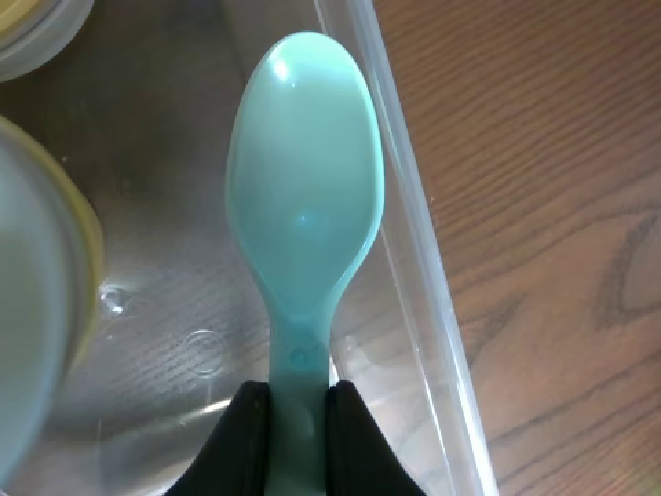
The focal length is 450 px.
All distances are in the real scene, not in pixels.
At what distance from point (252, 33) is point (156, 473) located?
0.611ft

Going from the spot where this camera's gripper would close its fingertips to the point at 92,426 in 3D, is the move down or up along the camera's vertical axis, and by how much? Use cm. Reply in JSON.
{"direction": "down", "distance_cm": 3.9}

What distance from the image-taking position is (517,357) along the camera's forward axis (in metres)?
0.226

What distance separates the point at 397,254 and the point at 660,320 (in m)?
0.153

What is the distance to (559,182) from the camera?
222 mm

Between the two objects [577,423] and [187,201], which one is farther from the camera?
[577,423]

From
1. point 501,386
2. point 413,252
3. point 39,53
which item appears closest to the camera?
point 39,53

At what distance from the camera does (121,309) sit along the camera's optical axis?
0.565ft

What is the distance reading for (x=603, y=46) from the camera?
0.726ft

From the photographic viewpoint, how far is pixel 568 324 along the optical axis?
0.232 m

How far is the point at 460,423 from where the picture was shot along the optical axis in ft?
0.725

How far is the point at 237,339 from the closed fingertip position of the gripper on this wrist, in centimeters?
9.7

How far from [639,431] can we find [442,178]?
178 millimetres

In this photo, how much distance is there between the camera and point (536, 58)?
0.212 metres

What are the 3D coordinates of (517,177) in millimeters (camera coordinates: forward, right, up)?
(216, 86, 33)

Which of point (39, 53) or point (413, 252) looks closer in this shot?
point (39, 53)

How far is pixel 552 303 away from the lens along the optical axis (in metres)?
0.228

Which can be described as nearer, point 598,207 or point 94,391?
point 94,391

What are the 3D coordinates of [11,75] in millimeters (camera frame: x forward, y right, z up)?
(152, -116, 63)

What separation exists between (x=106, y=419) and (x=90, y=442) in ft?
0.039

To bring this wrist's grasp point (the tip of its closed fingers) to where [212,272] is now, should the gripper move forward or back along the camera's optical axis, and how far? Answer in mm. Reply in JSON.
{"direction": "forward", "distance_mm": 86}

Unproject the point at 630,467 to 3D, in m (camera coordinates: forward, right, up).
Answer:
(0.253, 0.159, -0.118)

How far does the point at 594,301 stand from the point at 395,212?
0.381ft

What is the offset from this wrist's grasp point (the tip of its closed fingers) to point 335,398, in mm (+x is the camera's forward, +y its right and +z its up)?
(-17, 11, 8)

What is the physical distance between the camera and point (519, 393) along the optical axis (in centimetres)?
22.8

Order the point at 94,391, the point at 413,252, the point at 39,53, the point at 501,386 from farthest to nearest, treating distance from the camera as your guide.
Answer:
1. the point at 501,386
2. the point at 413,252
3. the point at 94,391
4. the point at 39,53

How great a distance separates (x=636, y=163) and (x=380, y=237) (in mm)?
138
